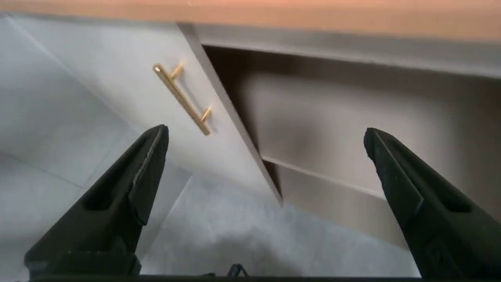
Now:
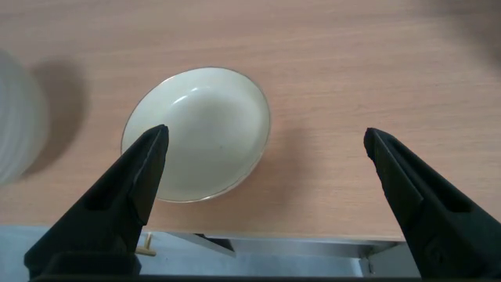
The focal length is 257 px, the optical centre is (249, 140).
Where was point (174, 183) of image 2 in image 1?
out of view
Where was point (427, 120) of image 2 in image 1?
out of view
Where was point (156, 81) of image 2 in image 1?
out of view
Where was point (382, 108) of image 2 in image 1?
out of view
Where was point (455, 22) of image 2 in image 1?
out of view
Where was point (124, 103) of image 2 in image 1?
out of view
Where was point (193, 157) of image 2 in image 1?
out of view
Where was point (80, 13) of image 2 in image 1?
out of view
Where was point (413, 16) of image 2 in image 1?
out of view
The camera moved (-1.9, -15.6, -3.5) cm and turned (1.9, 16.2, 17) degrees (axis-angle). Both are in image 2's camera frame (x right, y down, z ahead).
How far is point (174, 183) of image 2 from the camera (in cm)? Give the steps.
In image 1: out of view, so can't triangulate
Depth ≈ 23.1 cm
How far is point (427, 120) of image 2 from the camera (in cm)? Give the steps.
In image 1: out of view, so can't triangulate
Depth ≈ 23.1 cm
